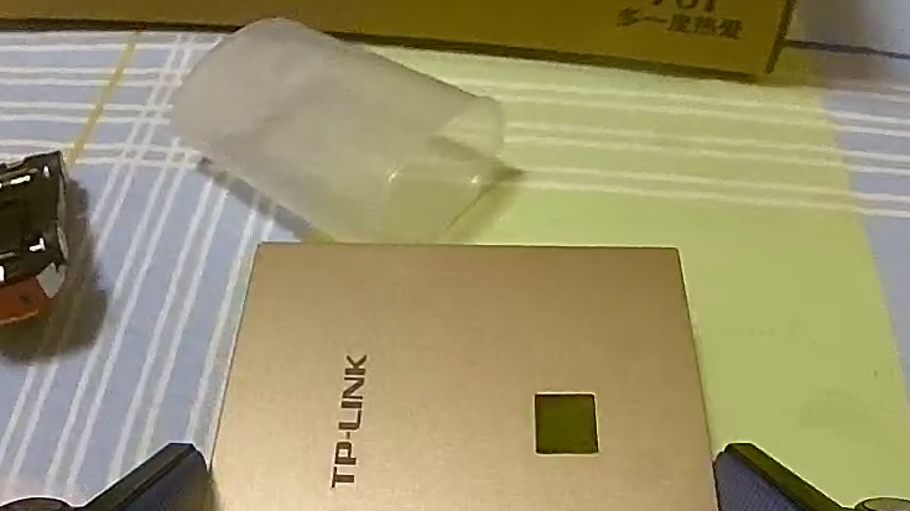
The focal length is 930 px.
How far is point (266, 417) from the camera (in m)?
0.14
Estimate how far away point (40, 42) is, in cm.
28.5
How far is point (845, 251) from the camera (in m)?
0.23
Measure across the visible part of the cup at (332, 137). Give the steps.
Real size ~ 8.6 cm
Endpoints: (185, 77), (486, 200)
Size in the image = sqrt((486 - 185)**2 + (200 - 77)**2) = 325 px
